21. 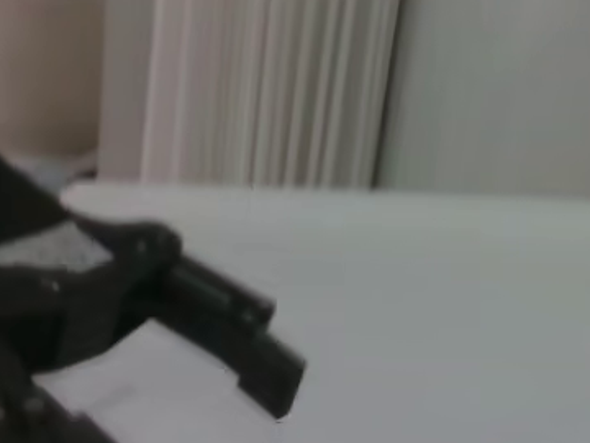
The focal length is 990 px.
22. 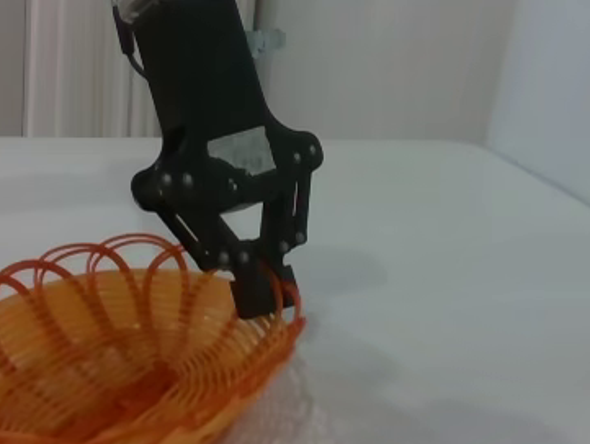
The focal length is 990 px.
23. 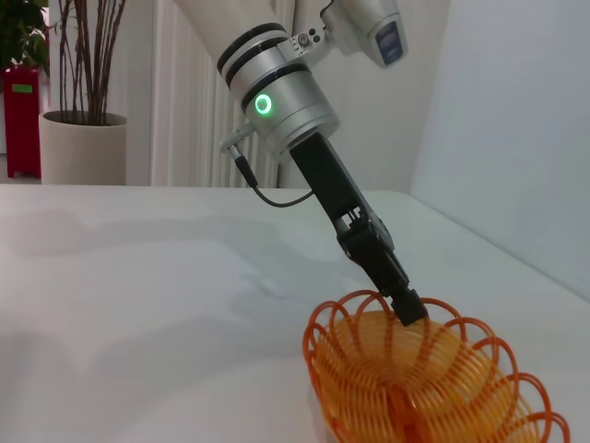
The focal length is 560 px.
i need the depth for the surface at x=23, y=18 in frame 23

279 cm

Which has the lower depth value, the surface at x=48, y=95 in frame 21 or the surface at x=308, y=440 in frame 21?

the surface at x=308, y=440 in frame 21

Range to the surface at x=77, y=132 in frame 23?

213 cm

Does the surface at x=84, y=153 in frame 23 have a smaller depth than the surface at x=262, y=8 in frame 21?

no

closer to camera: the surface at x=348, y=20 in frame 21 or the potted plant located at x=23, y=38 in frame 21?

the surface at x=348, y=20 in frame 21

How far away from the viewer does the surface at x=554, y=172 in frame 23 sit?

60 cm

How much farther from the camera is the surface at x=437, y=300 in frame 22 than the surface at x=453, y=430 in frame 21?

11 cm

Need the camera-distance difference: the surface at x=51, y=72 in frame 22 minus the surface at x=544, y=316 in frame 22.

133 cm

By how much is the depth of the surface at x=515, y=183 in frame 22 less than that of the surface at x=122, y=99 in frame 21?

117 cm

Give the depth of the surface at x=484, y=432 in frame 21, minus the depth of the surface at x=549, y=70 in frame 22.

-36 cm

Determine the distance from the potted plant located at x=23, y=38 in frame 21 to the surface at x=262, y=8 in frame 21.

62 cm

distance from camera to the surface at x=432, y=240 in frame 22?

65 cm

